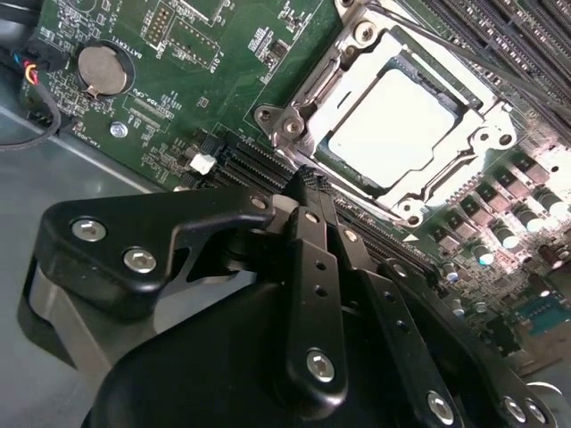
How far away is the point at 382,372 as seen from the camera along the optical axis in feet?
0.243

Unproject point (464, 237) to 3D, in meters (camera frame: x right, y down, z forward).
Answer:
(0.093, 0.013, 0.182)

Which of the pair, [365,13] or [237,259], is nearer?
[237,259]

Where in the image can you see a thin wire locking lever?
(451, 46)

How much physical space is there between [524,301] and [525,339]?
2.3cm

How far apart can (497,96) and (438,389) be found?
0.130 m

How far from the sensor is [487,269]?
0.664 feet

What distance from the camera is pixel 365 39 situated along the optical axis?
133 millimetres

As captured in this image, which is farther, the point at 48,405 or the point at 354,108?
the point at 48,405

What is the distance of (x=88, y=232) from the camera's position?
0.070 m

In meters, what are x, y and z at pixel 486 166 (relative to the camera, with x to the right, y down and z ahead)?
(0.096, -0.022, 0.167)

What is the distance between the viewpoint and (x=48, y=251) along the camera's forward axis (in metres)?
0.066

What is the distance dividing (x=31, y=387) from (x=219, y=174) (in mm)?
214

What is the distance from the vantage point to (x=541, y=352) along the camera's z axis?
0.676 feet

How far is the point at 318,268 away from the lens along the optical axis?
0.094 meters

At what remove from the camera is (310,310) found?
75 mm

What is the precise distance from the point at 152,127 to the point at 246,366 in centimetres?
13.3

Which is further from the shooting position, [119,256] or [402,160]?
[402,160]
